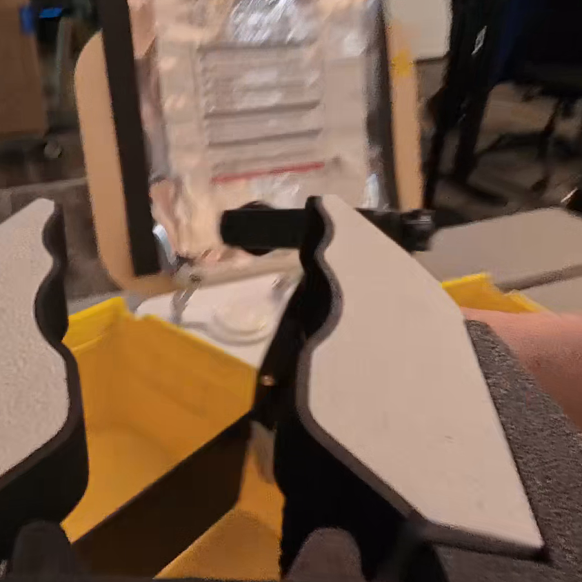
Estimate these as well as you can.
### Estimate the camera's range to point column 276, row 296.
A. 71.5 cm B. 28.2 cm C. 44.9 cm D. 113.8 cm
A

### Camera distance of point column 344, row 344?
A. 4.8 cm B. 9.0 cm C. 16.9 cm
B

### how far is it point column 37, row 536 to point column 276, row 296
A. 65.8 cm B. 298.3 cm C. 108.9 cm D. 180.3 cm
A

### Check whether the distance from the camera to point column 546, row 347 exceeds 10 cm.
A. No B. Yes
B

